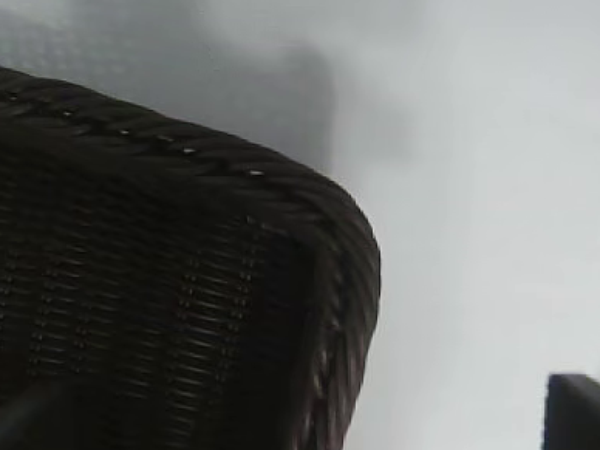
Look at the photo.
The distance between the lens and the spot at pixel (582,348) is 30.1 centimetres.
The distance separating the spot at pixel (453,289) and the spot at pixel (27,252) is roughly 19.1 centimetres.
The spot at pixel (537,337) is at a depth of 30.4 centimetres.
Looking at the spot at pixel (27,252) and the spot at pixel (596,118), the camera sits closer to the spot at pixel (596,118).
